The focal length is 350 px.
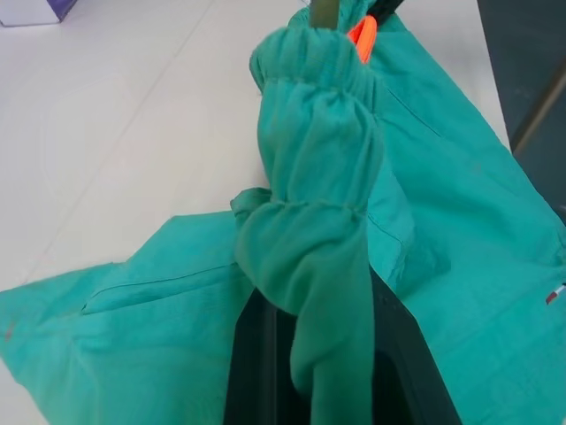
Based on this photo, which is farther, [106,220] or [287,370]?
[106,220]

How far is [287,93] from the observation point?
6.5 cm

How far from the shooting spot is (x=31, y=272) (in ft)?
0.85

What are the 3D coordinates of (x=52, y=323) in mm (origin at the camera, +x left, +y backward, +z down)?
(135, -202, 64)

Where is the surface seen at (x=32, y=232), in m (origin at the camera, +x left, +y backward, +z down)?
(0.207, -0.284, 0.015)

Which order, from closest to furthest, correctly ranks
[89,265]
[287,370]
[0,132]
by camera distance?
[287,370] → [89,265] → [0,132]

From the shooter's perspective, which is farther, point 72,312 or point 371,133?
point 72,312

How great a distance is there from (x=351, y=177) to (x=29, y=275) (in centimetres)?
28.6

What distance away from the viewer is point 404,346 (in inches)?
2.42

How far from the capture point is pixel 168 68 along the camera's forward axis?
16.66 inches

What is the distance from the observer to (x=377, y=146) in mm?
65

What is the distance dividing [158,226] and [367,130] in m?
0.24

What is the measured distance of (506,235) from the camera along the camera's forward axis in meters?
0.20

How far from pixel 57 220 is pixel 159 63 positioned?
24.2 cm

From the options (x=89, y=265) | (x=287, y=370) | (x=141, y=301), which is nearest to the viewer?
(x=287, y=370)

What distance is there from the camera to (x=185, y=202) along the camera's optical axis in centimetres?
29.2

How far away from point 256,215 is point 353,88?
3.1 centimetres

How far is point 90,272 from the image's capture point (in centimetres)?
23.9

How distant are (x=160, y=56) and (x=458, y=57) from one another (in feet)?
1.20

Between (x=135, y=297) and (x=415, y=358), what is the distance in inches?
6.77

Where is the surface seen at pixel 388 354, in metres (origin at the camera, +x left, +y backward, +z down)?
(-0.018, -0.060, 0.024)

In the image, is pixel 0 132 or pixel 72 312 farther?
pixel 0 132

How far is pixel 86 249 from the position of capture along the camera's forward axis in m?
0.27
